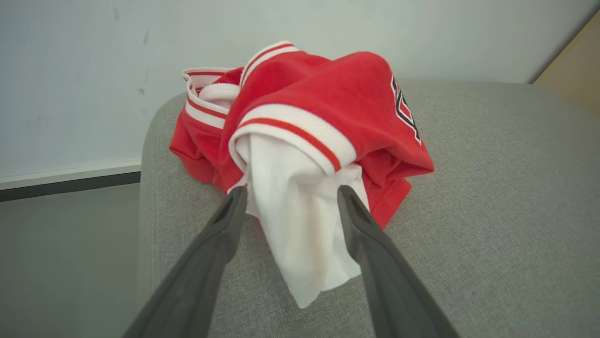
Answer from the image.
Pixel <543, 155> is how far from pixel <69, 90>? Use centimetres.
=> About 72.2 cm.
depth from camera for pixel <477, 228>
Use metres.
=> Roughly 0.186 m from the viewpoint.
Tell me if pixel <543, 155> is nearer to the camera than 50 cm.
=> Yes.
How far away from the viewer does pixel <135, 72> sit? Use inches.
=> About 15.5 in from the camera.
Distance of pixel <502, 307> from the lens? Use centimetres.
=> Depth: 14.9 cm.
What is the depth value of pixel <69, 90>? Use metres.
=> Around 0.385 m.
